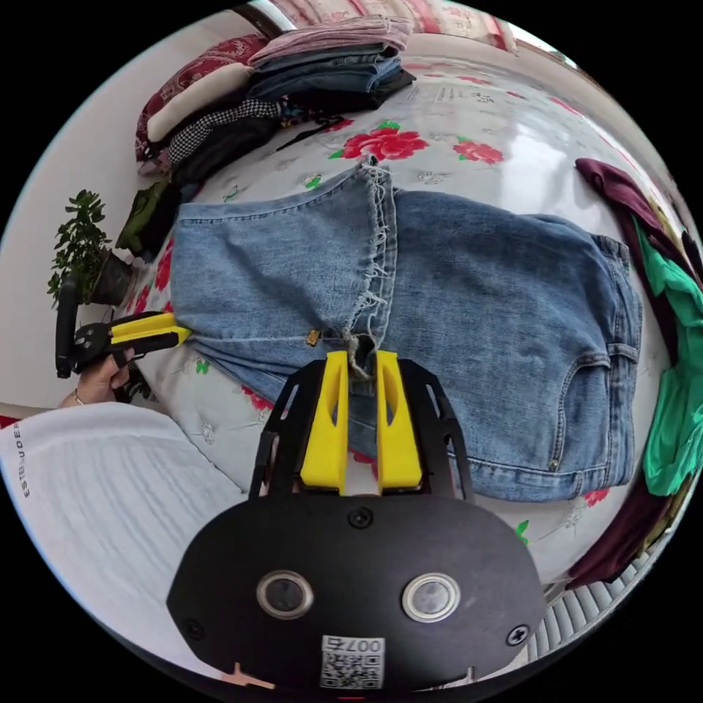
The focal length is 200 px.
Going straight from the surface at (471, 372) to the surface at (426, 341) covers 6 cm.
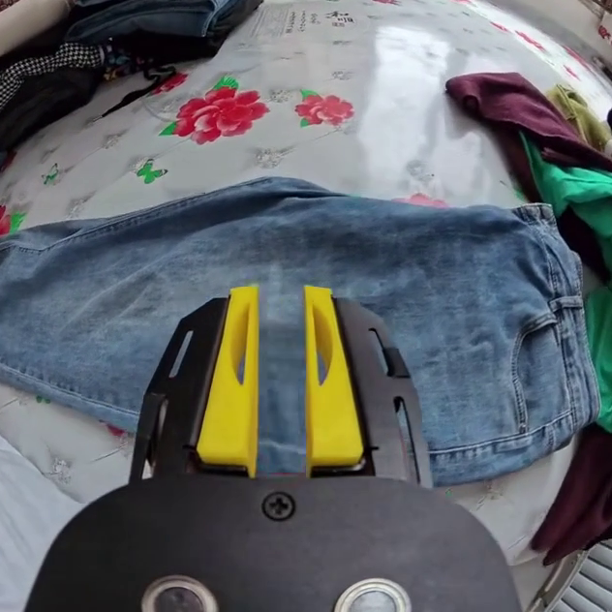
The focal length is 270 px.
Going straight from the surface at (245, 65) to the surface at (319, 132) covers 33 cm.
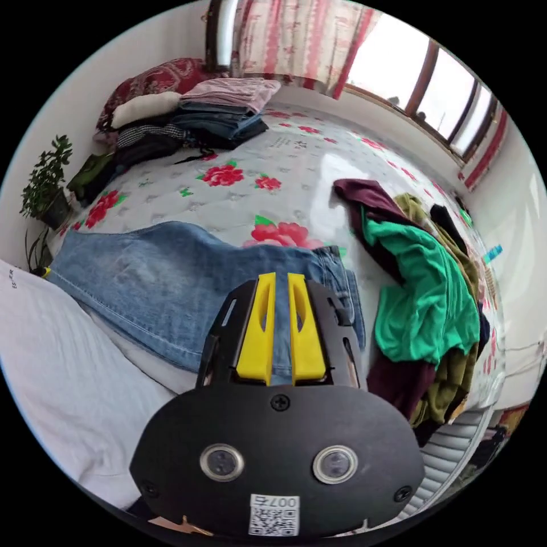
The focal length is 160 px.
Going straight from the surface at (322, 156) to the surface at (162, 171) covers 93 cm.
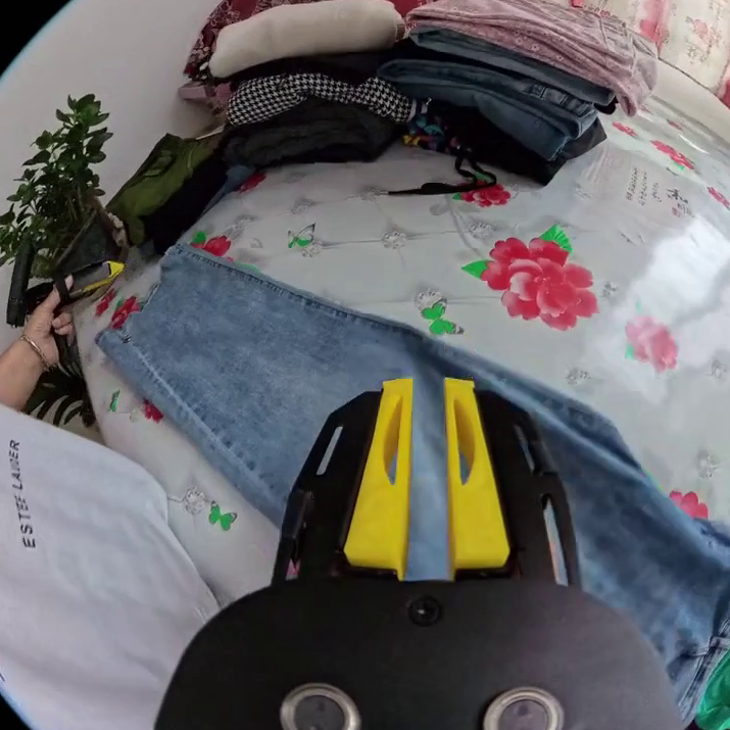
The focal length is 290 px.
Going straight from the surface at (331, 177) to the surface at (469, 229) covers 39 cm.
